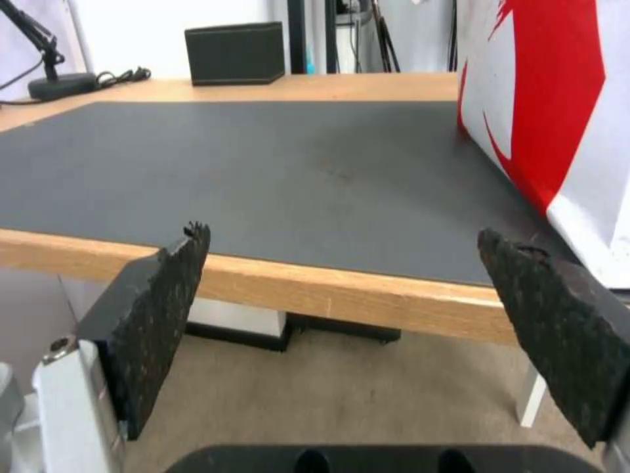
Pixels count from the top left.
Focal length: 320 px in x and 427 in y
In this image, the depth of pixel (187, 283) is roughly 10.8cm.
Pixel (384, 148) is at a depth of 39.7cm.
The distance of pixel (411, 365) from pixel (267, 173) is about 95.8cm.
